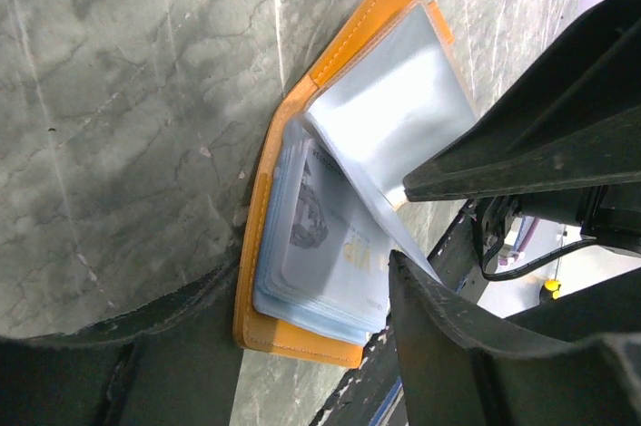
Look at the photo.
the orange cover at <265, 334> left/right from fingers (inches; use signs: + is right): -0.7
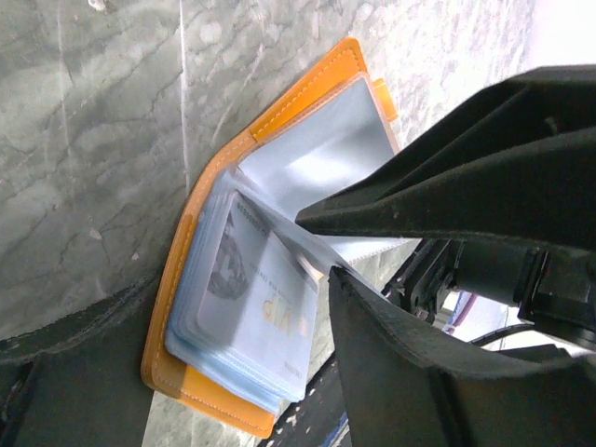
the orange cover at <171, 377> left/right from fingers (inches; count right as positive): -0.9
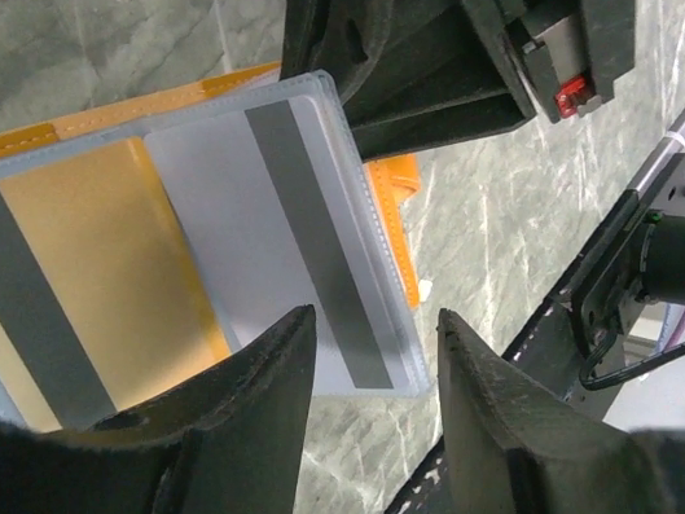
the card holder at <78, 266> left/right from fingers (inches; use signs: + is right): -2.9
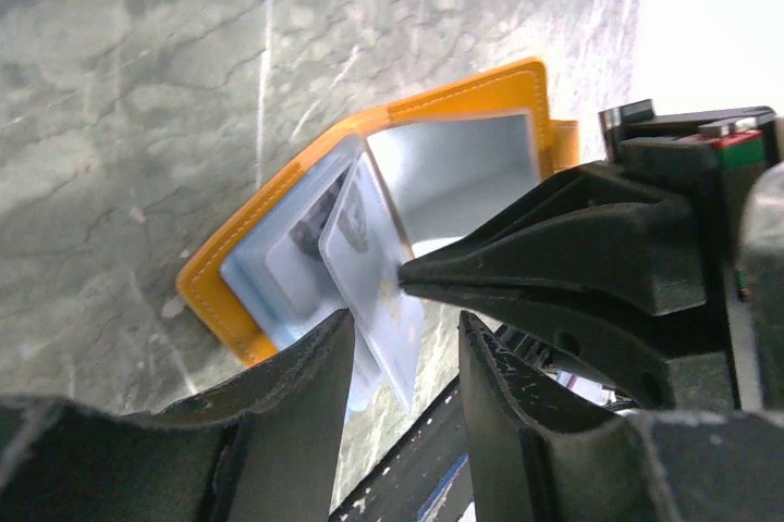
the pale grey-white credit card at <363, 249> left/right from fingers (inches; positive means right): -0.7
